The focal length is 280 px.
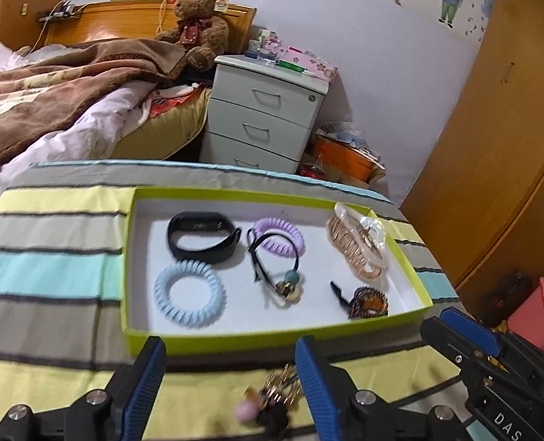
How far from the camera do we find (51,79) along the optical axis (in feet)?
2.24

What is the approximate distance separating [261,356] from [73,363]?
13.0cm

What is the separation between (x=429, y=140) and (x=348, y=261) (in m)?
1.32

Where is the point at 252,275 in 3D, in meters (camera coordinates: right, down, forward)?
(-0.016, 0.046, 0.235)

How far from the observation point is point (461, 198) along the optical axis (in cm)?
86.1

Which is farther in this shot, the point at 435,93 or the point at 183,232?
the point at 435,93

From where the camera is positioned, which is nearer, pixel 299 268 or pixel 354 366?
pixel 354 366

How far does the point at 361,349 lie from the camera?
215 millimetres

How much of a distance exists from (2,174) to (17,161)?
40 mm

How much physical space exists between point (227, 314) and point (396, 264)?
0.20 meters

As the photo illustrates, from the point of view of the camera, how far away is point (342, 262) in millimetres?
292

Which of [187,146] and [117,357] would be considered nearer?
[117,357]

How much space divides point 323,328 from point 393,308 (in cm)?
12.6

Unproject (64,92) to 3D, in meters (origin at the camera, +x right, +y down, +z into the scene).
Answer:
(-0.581, -0.419, 0.614)

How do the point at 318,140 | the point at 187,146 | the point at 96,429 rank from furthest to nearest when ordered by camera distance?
the point at 318,140
the point at 187,146
the point at 96,429

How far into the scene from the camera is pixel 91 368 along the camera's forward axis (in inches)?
5.18

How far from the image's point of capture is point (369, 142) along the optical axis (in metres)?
1.36

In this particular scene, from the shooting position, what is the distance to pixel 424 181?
1.25 meters

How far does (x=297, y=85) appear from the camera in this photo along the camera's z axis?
34.63 inches

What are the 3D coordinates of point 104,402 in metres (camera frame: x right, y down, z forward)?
(-0.047, 0.051, 0.058)

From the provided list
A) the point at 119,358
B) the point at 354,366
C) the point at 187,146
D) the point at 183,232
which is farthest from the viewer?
the point at 187,146

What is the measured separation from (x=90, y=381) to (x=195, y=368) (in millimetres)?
70

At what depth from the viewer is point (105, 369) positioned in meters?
0.14
